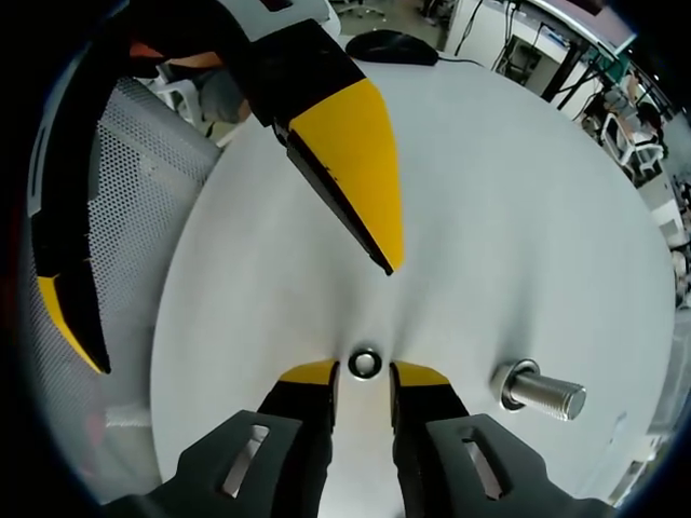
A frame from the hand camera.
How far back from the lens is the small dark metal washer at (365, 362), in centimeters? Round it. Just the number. 12
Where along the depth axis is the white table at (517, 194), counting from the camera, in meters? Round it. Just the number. 0.15
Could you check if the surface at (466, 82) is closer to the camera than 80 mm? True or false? False.
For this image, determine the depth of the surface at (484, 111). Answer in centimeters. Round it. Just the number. 17
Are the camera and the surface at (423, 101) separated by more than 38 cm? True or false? False.
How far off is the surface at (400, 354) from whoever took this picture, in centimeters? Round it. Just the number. 12
